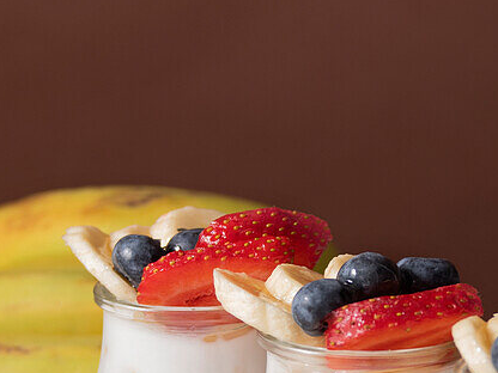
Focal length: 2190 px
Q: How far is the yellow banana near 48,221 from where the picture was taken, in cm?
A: 73.3 centimeters
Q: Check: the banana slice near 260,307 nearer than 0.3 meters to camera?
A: no
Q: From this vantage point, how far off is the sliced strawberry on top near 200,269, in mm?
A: 547 millimeters
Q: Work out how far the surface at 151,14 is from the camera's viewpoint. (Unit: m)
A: 0.962 meters
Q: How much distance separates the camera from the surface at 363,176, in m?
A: 0.982 meters
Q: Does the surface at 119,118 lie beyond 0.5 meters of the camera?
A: yes
